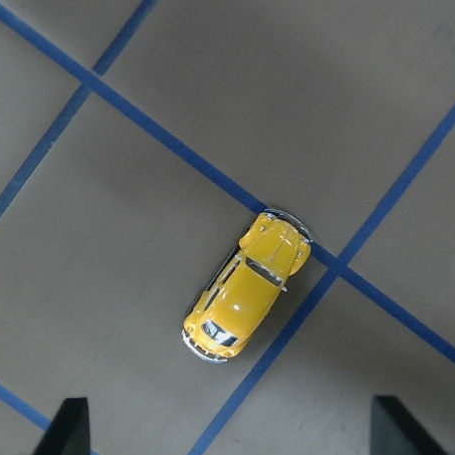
1. Is the fingertip distance to the car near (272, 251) shorter than 30 centimeters?
Yes.
